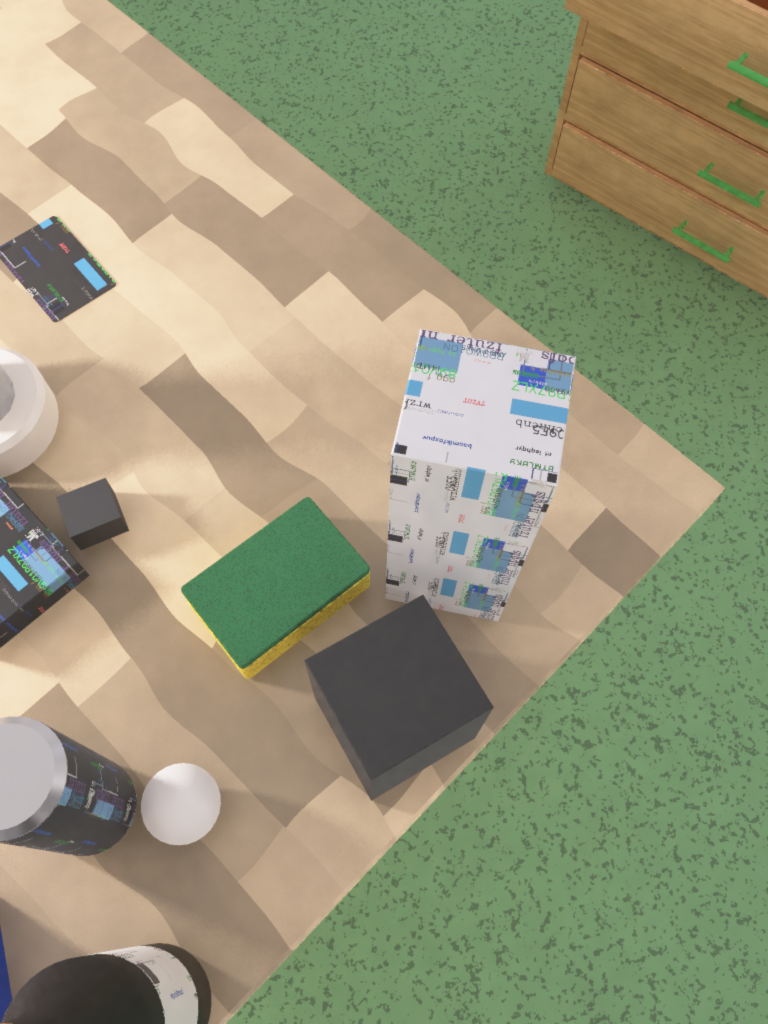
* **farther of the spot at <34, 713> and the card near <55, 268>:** card near <55, 268>
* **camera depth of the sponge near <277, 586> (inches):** 21
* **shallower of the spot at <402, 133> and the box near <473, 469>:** box near <473, 469>
